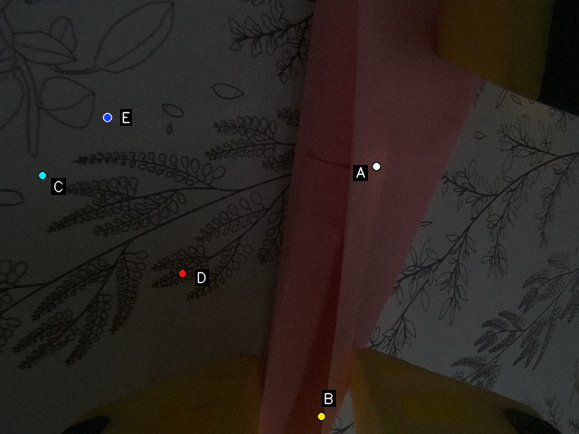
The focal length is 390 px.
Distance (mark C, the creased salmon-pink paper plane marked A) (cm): 7
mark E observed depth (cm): 8
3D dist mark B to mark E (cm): 9
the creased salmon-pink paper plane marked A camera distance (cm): 10
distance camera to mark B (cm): 10
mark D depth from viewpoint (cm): 9
